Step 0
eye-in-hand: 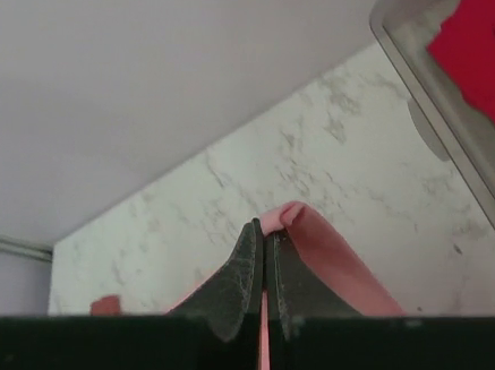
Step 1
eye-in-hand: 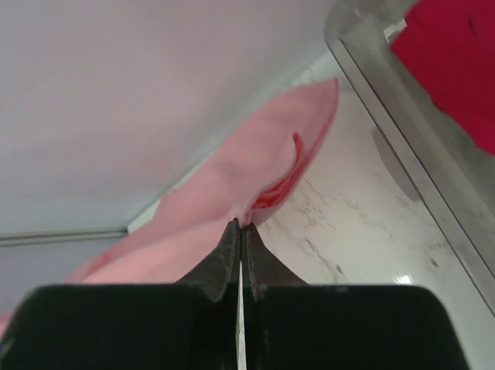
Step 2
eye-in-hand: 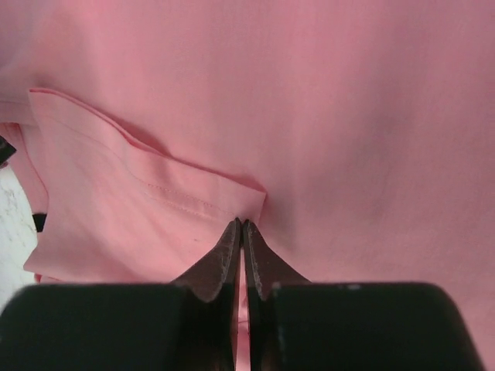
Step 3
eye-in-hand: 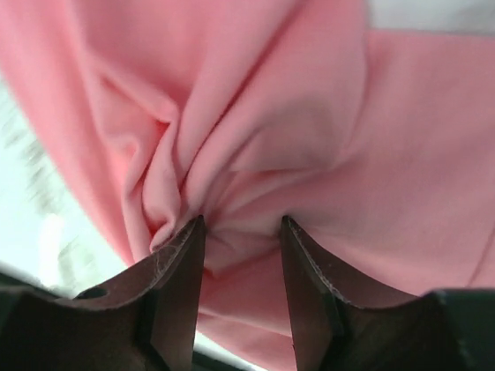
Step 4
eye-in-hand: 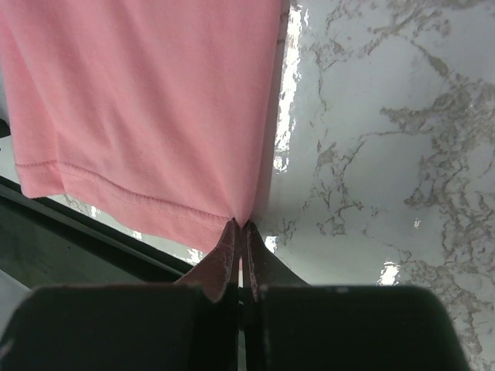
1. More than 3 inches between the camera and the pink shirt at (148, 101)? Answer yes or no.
yes
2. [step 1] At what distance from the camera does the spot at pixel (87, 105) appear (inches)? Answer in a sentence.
I'd estimate 17.4 inches.
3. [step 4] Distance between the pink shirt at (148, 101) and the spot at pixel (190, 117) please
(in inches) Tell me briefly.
Around 0.9 inches, point to point.
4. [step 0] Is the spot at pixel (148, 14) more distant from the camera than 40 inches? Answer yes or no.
no
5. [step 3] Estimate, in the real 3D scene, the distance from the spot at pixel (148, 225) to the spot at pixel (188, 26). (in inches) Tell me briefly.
roughly 3.4 inches
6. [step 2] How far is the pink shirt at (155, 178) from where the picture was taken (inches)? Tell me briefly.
Somewhere near 6.5 inches.
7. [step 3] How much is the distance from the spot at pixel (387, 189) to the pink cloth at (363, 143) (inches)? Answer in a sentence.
The distance is about 0.8 inches.
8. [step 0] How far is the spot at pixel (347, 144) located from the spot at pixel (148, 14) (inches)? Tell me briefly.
12.7 inches
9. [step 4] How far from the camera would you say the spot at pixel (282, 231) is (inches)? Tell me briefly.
Looks like 5.7 inches.
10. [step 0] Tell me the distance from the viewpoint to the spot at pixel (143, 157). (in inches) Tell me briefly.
About 32.7 inches.
